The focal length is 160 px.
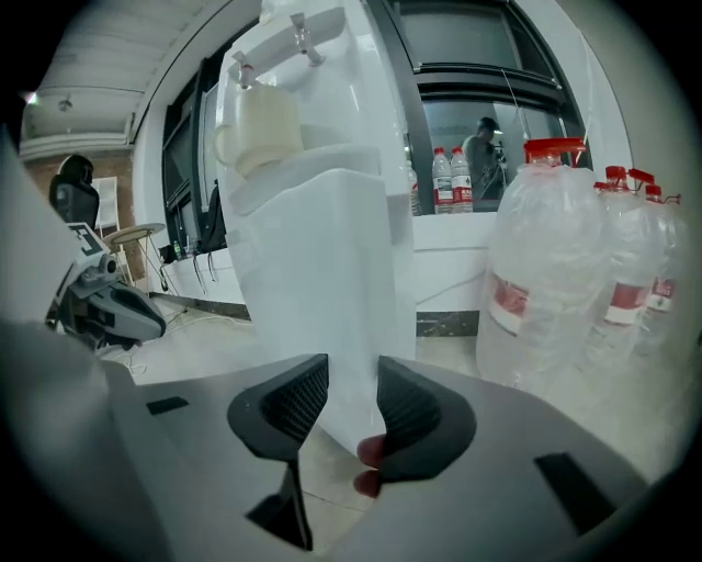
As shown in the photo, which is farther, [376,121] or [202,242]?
[202,242]

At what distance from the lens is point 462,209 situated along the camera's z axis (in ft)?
1.527

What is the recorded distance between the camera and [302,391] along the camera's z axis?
7.5cm

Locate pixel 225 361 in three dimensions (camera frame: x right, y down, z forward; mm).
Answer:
(-456, 316, 470)

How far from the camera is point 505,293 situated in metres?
0.254

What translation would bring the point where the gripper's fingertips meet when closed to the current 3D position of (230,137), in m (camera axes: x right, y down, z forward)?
(-0.131, -0.207, 0.024)

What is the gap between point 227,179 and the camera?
21.0cm

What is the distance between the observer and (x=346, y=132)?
16.6 cm

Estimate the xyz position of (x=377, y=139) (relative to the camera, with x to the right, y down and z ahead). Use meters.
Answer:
(0.027, -0.142, 0.148)

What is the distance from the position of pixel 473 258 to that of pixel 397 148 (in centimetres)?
38.9

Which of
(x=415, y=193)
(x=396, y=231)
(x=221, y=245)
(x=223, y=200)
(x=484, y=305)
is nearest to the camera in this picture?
(x=396, y=231)

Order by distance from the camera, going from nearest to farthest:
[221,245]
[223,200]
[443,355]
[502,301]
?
[223,200] < [502,301] < [443,355] < [221,245]

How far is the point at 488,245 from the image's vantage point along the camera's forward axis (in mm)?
374

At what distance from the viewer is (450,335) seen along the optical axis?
471 millimetres

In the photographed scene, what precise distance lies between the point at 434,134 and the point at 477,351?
94.1 centimetres

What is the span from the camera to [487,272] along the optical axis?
326 millimetres

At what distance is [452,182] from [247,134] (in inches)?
22.13

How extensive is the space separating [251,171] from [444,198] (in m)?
0.534

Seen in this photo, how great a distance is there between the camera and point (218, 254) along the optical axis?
71.1 centimetres

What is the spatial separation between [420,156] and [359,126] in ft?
1.901

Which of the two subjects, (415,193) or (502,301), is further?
(415,193)

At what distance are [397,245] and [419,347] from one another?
1.288 ft

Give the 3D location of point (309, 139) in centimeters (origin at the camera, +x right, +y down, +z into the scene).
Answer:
(-5.6, -17.5, 18.0)

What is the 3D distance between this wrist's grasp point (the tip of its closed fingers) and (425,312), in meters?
0.440

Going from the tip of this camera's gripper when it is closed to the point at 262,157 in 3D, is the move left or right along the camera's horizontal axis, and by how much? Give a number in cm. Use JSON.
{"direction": "left", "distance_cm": 8.6}

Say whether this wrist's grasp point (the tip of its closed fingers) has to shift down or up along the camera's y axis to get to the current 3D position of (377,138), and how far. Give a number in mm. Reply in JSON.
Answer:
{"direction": "up", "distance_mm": 197}

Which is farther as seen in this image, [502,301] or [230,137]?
[502,301]
